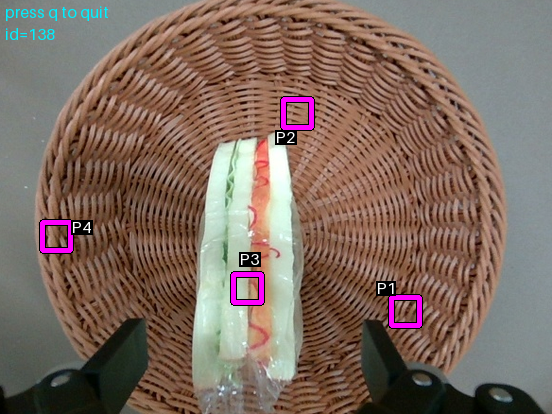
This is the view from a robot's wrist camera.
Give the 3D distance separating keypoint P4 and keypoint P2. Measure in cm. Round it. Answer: About 18 centimetres apart.
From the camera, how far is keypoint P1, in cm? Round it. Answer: Roughly 27 centimetres from the viewpoint.
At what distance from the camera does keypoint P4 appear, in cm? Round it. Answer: Around 24 centimetres.
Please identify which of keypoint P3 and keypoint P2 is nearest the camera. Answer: It's keypoint P3.
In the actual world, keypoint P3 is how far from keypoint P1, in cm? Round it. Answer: approx 14 centimetres
